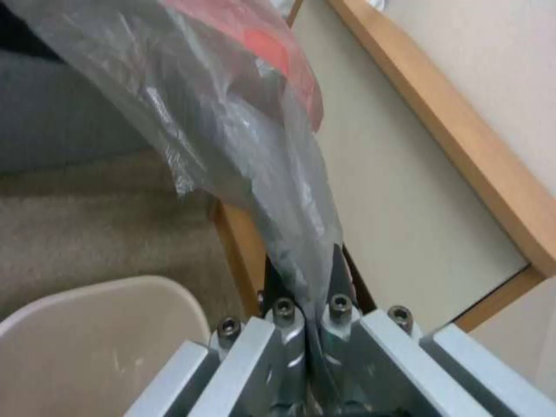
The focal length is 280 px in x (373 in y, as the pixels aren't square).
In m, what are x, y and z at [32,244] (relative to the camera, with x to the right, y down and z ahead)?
(-0.408, 0.043, 0.464)

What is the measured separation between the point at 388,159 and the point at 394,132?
2.4 cm

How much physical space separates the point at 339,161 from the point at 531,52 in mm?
403

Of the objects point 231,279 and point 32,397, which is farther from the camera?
point 231,279

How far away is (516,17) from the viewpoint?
1.631ft

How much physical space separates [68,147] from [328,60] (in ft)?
1.627

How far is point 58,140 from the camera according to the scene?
1.696 feet

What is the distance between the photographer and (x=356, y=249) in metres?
0.362

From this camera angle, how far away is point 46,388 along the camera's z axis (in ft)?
0.856

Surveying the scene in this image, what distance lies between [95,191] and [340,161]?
1.561ft

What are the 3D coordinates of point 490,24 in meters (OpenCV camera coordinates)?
(0.399, -0.262, 0.526)

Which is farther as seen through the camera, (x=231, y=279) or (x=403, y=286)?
(x=231, y=279)

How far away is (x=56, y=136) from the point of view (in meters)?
0.511

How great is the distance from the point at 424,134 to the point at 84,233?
553mm

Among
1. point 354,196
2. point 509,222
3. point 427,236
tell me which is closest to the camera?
point 509,222

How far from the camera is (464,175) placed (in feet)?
0.869

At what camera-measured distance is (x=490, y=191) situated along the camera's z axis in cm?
24.1

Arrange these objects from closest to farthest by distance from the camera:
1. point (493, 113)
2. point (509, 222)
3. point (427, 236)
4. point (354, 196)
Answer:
point (509, 222) < point (427, 236) < point (354, 196) < point (493, 113)

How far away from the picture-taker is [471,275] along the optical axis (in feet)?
0.872

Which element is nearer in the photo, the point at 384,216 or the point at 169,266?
the point at 384,216

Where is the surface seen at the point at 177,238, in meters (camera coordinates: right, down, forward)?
(-0.208, 0.044, 0.583)

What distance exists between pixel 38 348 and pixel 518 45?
2.458 ft

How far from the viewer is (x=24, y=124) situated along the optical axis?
47.2cm
